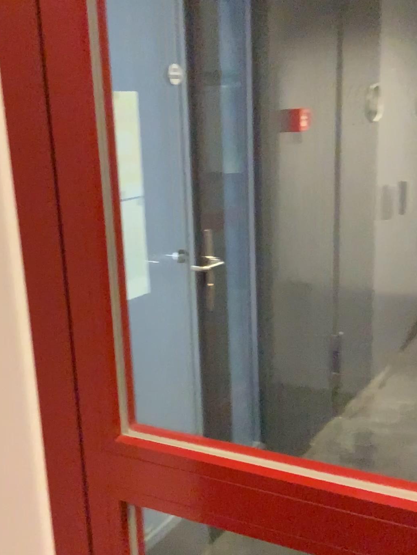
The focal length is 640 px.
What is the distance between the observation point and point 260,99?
8.31 feet

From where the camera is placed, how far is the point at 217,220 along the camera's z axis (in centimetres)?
222

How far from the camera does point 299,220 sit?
8.83 ft

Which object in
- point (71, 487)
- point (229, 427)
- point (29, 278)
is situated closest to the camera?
point (29, 278)

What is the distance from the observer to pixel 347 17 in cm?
306

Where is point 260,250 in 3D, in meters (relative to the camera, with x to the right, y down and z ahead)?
(0.21, -0.11, 2.69)

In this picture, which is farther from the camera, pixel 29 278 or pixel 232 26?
pixel 232 26

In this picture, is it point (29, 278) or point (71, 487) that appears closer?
point (29, 278)

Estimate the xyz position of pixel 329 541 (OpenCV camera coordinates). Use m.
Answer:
(0.14, 0.31, 0.75)

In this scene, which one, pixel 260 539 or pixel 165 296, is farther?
pixel 165 296

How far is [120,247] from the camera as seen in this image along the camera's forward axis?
2.84ft

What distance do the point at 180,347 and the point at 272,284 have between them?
1267 millimetres

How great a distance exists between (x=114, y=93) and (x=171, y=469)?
70cm

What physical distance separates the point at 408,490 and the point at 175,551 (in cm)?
129

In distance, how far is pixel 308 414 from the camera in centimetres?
293

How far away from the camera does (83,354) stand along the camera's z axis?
0.86 meters

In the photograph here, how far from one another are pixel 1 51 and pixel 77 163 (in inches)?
6.7

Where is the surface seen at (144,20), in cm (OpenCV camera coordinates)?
(-14, -55, 137)

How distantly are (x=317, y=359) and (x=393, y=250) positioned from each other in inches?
43.9

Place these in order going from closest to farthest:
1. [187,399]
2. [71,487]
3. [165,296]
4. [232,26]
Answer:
[71,487]
[165,296]
[187,399]
[232,26]

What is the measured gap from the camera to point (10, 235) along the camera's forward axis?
852 millimetres

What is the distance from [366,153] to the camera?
123 inches

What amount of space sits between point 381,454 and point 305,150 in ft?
4.60
